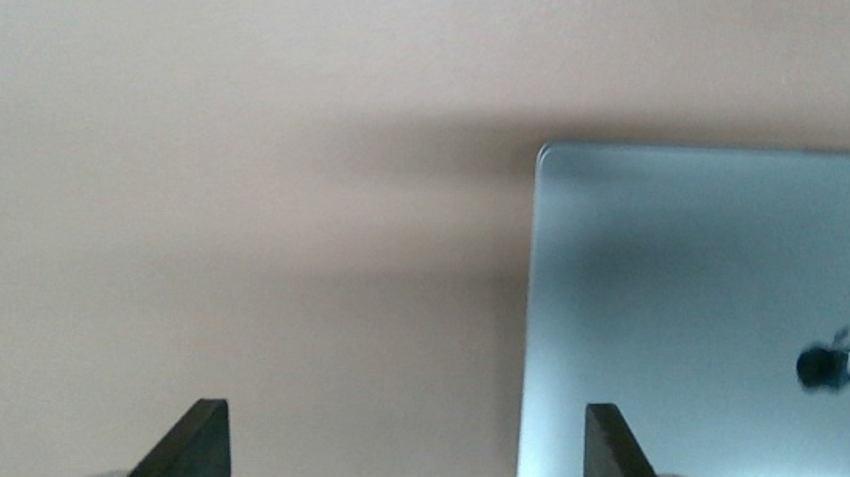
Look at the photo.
Is the lid near column 724, row 335 less than 100 mm from the gripper's fingertips? (yes/no)
No.
